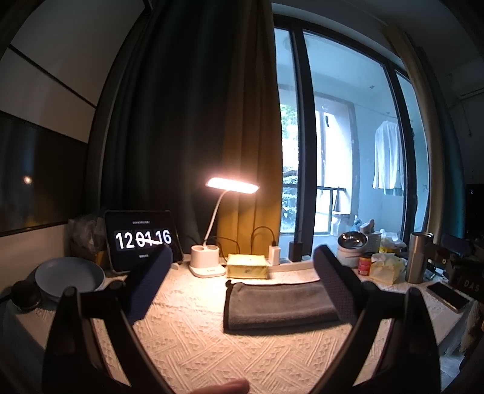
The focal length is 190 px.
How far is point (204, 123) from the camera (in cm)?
61.2
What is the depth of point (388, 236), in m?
0.58
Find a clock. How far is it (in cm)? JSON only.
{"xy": [133, 233], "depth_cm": 47.1}
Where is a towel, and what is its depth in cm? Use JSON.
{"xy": [259, 307], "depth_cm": 34.3}
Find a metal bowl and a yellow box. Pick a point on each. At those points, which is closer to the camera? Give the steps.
Metal bowl: pixel (351, 240), depth ~ 58.6 cm
Yellow box: pixel (241, 265), depth ~ 50.7 cm
Comparison: 50.7 < 58.6
Closer to the camera: yellow box
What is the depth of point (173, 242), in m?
0.57
